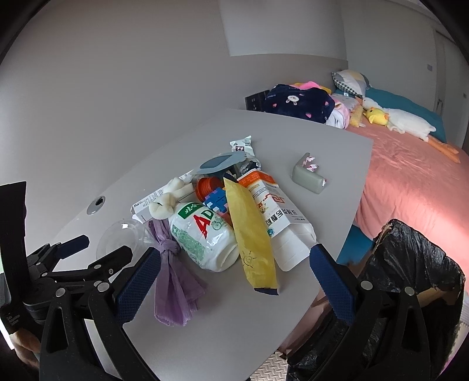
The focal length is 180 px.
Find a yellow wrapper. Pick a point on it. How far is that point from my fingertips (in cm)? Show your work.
Where the fingertips would meet: pixel (236, 247), depth ≈ 12.9 cm
Yellow wrapper: pixel (249, 226), depth ≈ 18.7 cm
Ahead = object depth − fingertip depth = 18.7 − 12.9 = 5.8 cm
Right of the fingertips ≈ 1.5 cm
Down from the fingertips ≈ -0.6 cm
Straight-line distance = √(ahead² + right² + down²) = √(5.8² + 1.5² + (-0.6)²) = 6.0 cm
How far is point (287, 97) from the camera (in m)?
0.601
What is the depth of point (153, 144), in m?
0.456
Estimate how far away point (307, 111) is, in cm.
57.1
